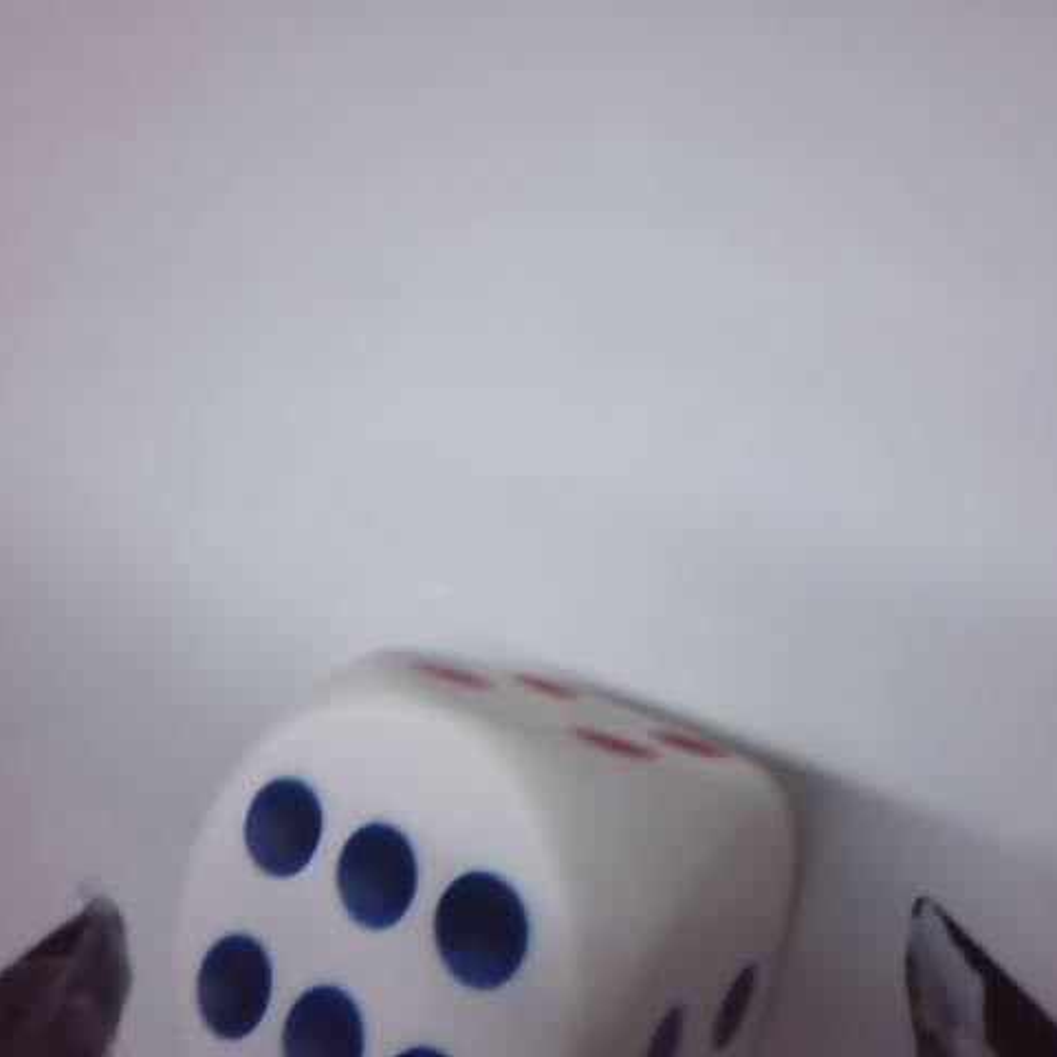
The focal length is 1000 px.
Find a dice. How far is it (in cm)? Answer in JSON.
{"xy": [459, 859], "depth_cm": 14.8}
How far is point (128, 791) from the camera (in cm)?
29.6
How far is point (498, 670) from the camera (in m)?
0.24
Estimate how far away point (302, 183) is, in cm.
32.9
